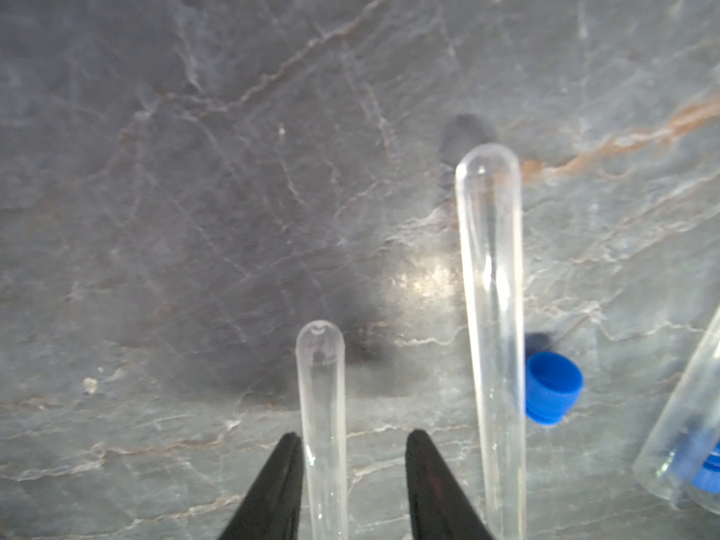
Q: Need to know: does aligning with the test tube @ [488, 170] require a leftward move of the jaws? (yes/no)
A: No.
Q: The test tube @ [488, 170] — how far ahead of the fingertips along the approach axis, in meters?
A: Around 0.012m.
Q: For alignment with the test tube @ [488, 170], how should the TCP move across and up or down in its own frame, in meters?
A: Right by 0.032m, then up by 0.075m.
